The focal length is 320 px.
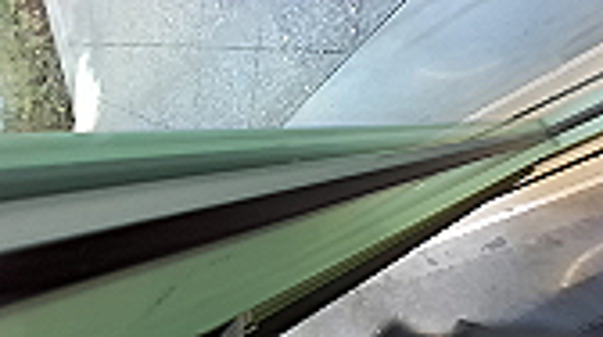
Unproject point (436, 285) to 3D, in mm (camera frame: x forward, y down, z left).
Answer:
(1034, 374, -432)

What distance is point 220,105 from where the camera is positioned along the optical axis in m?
1.472

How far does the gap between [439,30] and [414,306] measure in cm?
88.0

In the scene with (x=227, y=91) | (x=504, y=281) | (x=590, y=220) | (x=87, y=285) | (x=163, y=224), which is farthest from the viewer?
(x=227, y=91)

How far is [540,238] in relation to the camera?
0.834 meters

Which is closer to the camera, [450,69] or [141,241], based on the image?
[141,241]

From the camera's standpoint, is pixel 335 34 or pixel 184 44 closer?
pixel 335 34

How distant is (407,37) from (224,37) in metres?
0.739

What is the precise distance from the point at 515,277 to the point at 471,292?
0.132 m

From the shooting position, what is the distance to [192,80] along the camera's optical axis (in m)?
1.541

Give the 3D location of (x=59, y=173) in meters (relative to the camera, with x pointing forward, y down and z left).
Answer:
(0.144, 0.002, 0.107)

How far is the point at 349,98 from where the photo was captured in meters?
1.202

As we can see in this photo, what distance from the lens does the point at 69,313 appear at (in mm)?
116

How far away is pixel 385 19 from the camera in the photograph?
103.4cm

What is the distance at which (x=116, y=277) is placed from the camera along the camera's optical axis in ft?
0.401

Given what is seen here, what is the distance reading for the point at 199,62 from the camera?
147.6 cm

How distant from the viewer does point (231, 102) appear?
1435 mm

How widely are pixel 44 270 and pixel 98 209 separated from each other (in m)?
0.032

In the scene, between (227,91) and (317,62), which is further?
(227,91)

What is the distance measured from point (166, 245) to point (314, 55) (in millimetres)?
1160

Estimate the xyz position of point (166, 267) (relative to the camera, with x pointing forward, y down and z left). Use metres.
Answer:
(0.136, 0.042, 0.056)

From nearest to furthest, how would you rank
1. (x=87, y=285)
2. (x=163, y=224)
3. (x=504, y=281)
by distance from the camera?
(x=87, y=285)
(x=163, y=224)
(x=504, y=281)

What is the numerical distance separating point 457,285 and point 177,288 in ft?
3.425
